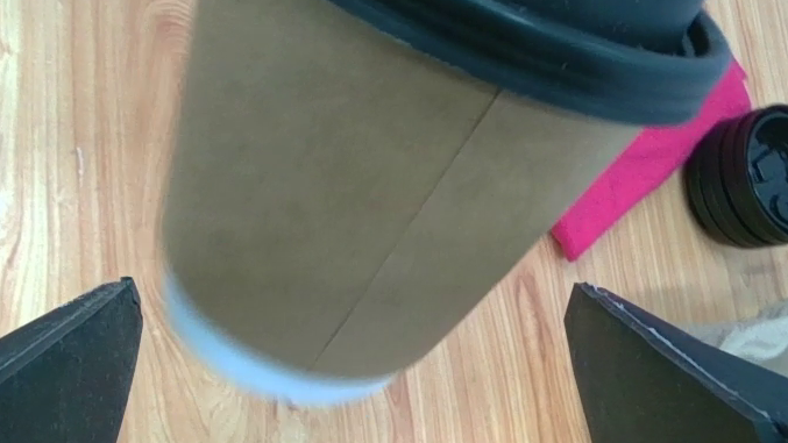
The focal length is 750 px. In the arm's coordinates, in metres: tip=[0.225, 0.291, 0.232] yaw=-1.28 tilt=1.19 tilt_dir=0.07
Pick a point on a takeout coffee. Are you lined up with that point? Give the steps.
Takeout coffee: at (355, 204)
Going straight down, the gripper lands at: (352, 303)
Gap right in the picture ≈ -0.018 m
Gap up in the picture ≈ 0.010 m
Picture right, in the arm's axes = (cos(yaw), sin(yaw)) = (cos(-1.28), sin(-1.28)) = (0.287, -0.958)
Picture up, in the arm's axes = (-sin(yaw), cos(yaw)) = (0.958, 0.287)
Move = gap right * picture right + gap up * picture up = -0.018 * (0.287, -0.958) + 0.010 * (0.958, 0.287) = (0.004, 0.020) m
New position = tip + move = (0.225, 0.291) + (0.004, 0.020) = (0.229, 0.311) m
Distance to move = sqrt(0.004^2 + 0.020^2) = 0.02040 m
Lined up (within 0.02 m)? 0.02040 >= 0.02, so no
